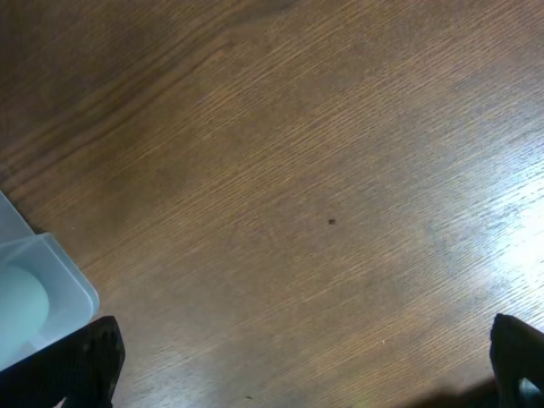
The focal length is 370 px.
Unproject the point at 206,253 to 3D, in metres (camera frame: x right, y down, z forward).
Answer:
(-0.048, 0.037, 0.279)

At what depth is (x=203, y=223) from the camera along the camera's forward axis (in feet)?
0.900

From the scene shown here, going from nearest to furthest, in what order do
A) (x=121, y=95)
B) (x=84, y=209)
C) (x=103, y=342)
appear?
1. (x=103, y=342)
2. (x=121, y=95)
3. (x=84, y=209)

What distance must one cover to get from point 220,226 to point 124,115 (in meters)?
0.103

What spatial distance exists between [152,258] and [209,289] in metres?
0.049

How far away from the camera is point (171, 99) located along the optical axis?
257 millimetres

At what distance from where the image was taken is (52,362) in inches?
3.02

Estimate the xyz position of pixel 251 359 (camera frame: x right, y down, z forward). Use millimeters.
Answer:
(-16, 124, 295)

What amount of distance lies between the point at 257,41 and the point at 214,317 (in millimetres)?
204

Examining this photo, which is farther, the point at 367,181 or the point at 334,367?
the point at 334,367

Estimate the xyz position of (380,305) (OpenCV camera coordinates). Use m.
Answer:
(0.082, 0.076, 0.271)

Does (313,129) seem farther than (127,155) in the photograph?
No

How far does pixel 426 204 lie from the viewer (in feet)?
0.823

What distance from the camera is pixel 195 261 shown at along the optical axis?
0.924 ft

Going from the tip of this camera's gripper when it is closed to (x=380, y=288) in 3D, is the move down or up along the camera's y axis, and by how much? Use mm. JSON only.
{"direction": "down", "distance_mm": 28}

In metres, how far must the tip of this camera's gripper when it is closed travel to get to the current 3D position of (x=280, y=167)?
0.174

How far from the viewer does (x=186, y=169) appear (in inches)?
10.51

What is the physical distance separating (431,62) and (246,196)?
0.153 m

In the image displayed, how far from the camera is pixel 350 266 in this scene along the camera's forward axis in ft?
0.878

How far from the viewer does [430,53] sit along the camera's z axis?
23.0cm

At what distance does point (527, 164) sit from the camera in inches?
9.30

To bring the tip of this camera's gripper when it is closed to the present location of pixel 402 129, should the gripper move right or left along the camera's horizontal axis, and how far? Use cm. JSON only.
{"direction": "right", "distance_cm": 8.2}

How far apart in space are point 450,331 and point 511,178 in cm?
12.2

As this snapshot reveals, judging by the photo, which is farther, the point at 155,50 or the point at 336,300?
the point at 336,300

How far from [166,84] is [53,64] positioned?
80 millimetres

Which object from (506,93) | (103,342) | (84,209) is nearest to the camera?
(103,342)

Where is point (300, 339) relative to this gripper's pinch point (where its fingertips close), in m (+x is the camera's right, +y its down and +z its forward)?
(0.016, 0.071, 0.191)
